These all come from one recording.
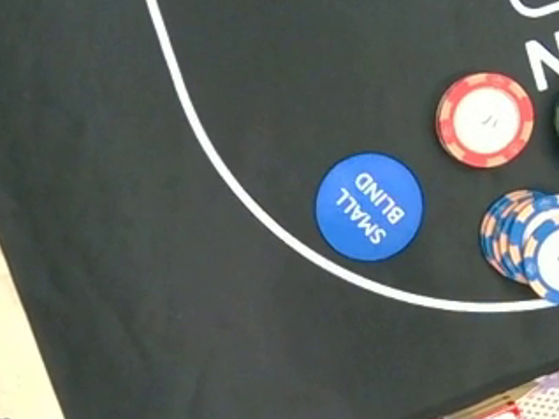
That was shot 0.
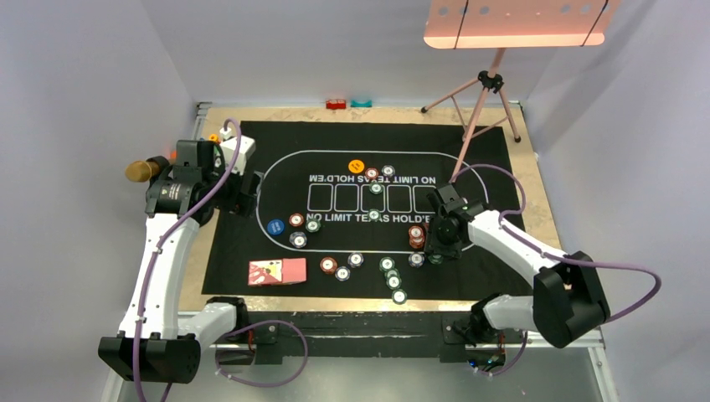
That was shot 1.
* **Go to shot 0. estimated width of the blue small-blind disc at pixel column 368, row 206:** 49mm
